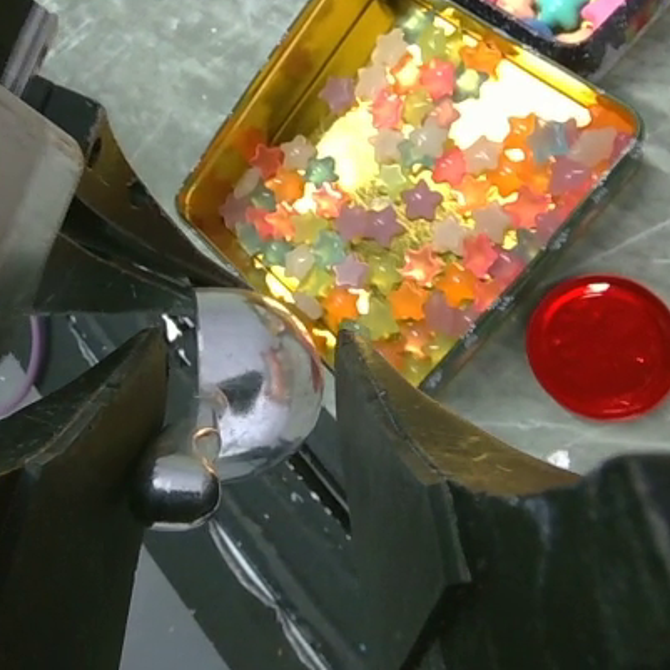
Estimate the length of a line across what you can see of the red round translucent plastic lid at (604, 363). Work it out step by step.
Actual span ≈ 6.6 cm
Endpoints: (604, 274), (604, 420)
Span in pixels = 420 − 274 = 146 px
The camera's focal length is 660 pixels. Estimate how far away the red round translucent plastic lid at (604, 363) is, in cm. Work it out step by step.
Distance = focal length × actual span / span in pixels = 660 × 6.6 / 146 = 29.8 cm
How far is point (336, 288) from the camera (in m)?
0.362
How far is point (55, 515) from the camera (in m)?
0.078
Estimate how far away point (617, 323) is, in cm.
29.9
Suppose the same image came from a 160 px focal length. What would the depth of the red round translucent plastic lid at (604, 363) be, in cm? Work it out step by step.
Distance = focal length × actual span / span in pixels = 160 × 6.6 / 146 = 7.2 cm
